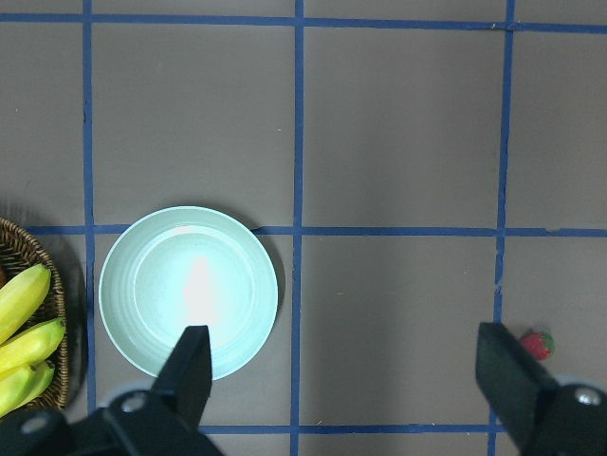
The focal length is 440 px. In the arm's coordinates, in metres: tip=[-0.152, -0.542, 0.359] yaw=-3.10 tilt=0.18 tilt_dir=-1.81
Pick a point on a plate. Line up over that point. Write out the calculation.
Plate: pixel (186, 266)
Where the gripper would land: (313, 250)
Gap right in the image ≈ -0.146 m
Gap up in the image ≈ -0.016 m
Image right, in the arm's axes = (cos(yaw), sin(yaw)) = (cos(-3.10), sin(-3.10)) = (-0.999, -0.042)
Image up, in the arm's axes = (-sin(yaw), cos(yaw)) = (0.042, -0.999)
Move = gap right × image right + gap up × image up = -0.146 × (-0.999, -0.042) + (-0.016) × (0.042, -0.999) = (0.145, 0.022) m
Goal = tip + move = (-0.152, -0.542) + (0.145, 0.022) = (-0.007, -0.520) m
Length of the move = √(0.145² + 0.022²) = 0.147 m
Lined up to begin with (within 0.02 m)? 0.147 ≥ 0.02, so no
